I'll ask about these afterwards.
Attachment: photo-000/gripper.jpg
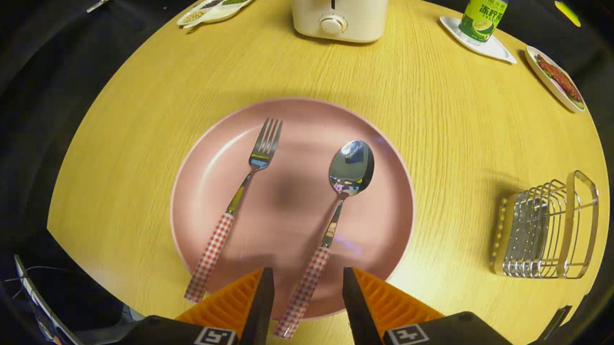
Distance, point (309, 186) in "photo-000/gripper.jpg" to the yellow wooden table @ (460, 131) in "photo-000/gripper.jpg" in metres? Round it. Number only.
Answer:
0.18
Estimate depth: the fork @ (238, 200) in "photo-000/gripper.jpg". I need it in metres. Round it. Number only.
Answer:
0.19
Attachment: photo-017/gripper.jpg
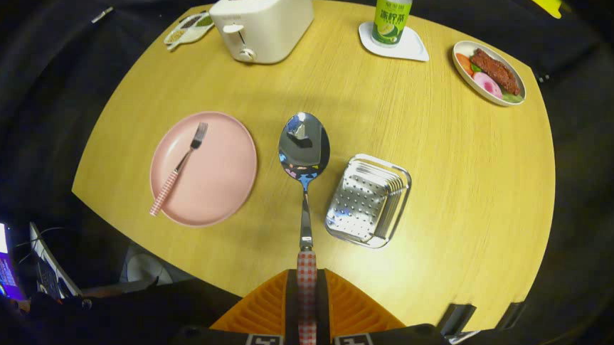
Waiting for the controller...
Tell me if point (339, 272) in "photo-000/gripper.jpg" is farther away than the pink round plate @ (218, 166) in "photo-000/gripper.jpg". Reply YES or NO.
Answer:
NO.
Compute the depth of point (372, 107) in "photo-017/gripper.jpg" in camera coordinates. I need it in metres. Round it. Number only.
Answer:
0.36
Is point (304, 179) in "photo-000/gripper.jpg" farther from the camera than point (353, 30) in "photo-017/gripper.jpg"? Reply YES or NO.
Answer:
NO.
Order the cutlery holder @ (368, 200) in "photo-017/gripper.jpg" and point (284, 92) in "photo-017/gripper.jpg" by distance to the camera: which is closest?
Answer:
cutlery holder @ (368, 200) in "photo-017/gripper.jpg"
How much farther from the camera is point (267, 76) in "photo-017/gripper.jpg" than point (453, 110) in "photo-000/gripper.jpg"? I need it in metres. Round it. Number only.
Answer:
0.18
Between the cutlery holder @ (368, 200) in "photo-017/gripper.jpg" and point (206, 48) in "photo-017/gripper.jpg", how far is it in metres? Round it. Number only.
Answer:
0.54
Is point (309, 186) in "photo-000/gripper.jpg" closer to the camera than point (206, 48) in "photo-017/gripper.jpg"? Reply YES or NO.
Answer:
YES.
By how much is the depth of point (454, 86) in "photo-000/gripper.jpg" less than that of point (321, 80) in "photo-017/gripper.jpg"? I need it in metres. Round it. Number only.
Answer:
0.15
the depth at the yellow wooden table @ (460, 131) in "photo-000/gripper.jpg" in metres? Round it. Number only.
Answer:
0.21
